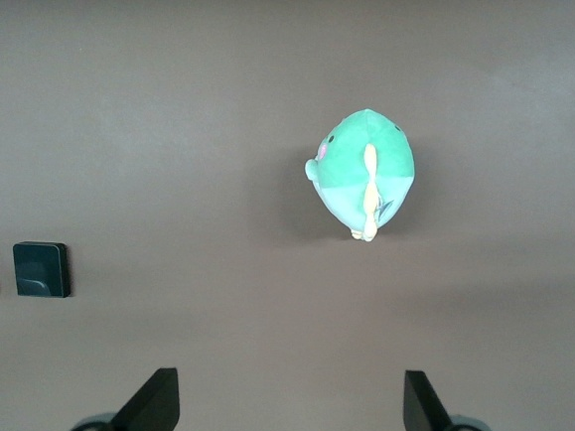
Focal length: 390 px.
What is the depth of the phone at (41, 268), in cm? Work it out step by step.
True size: about 8.5 cm
Endpoints: (41, 242), (41, 296)
Apparent size = 296 - 242 = 54 px
Depth = focal length * true size / apparent size = 390 * 8.5 / 54 = 61.4 cm
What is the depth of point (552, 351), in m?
0.596
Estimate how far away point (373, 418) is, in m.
0.626
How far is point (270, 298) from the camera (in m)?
0.594
